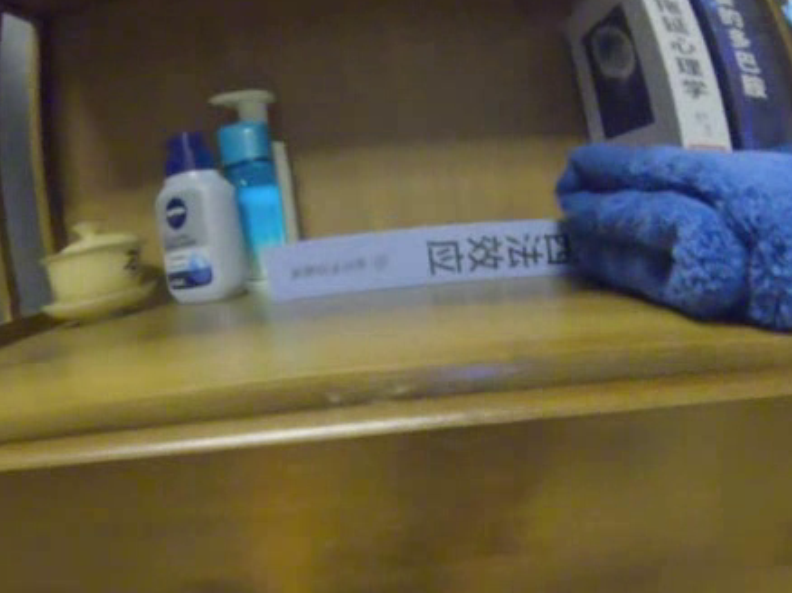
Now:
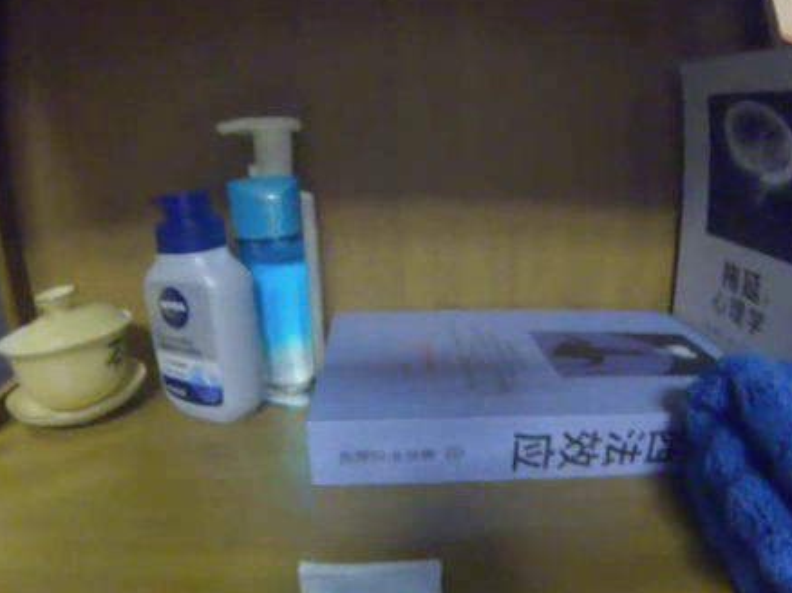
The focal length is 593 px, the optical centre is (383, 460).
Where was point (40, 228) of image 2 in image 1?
[79, 195]
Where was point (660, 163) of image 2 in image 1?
[565, 104]
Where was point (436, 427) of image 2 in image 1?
[365, 243]
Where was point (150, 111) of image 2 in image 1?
[164, 103]
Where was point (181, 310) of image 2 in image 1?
[181, 213]
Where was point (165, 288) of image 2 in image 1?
[170, 200]
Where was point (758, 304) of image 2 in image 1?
hidden
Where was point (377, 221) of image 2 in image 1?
[339, 169]
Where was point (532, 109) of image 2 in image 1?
[450, 75]
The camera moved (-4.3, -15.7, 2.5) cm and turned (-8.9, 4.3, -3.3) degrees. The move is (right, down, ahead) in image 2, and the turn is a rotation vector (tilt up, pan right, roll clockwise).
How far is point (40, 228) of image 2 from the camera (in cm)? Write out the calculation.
In image 1: (79, 195)
Lens distortion: too large to triangulate
Estimated depth ≈ 32.1 cm
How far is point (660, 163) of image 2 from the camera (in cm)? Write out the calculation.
In image 1: (565, 104)
Lens distortion: too large to triangulate
Estimated depth ≈ 31.4 cm
